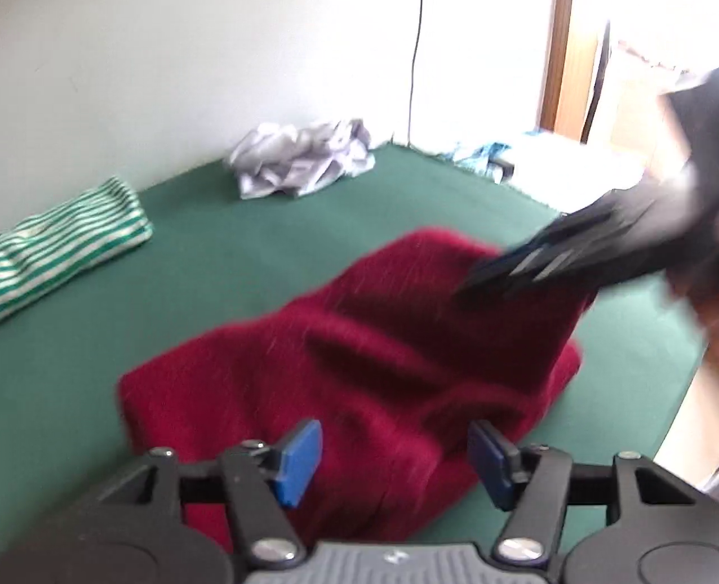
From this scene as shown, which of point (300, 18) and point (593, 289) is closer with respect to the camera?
point (593, 289)

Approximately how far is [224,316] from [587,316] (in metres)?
0.340

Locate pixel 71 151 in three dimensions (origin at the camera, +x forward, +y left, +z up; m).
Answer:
(0.537, 0.467, 0.235)

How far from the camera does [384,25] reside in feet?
2.614

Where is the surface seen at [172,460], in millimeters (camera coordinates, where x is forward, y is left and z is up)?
(88, 46, -39)

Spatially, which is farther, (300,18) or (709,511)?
(300,18)

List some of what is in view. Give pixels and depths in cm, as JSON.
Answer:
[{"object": "folded green-and-white striped garment", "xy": [60, 250], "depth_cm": 43.1}, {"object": "green table", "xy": [49, 402], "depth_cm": 29.6}, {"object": "dark red knit sweater", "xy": [359, 357], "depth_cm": 25.5}, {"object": "crumpled pale garment", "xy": [302, 160], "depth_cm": 61.9}]

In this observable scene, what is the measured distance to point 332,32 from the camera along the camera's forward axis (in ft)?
2.417

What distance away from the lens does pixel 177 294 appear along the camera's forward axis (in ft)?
1.335

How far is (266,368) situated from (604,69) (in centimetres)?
179.4

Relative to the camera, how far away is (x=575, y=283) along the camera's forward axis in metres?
0.160

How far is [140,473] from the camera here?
82 millimetres

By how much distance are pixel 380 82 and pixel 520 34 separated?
592 millimetres

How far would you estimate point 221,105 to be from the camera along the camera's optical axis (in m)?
0.681

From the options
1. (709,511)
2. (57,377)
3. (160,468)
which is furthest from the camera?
(57,377)

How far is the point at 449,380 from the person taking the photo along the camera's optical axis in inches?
9.87

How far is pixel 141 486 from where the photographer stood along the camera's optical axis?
81 mm

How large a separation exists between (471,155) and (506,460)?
39.69 inches
